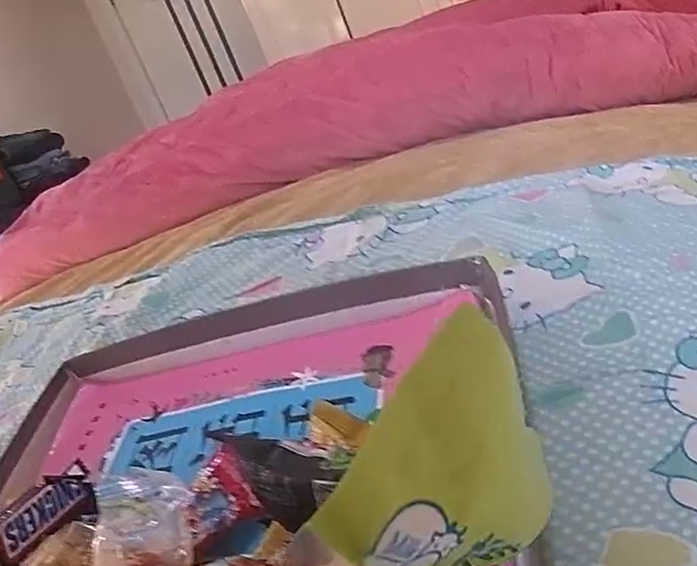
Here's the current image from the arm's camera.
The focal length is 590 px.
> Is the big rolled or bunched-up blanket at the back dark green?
No, the bunched-up blanket at the back is pink.
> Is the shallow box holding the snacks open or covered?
Open
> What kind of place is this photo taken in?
On a bed, probably in a bedroom
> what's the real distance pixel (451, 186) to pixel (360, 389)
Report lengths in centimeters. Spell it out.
Twenty-six centimetres
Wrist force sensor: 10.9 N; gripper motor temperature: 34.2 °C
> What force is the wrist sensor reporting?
The wrist force sensor is reporting 10.9 N.
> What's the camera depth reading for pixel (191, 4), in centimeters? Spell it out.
Three hundred four centimetres
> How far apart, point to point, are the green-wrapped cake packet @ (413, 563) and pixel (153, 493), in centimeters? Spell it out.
Fifteen centimetres
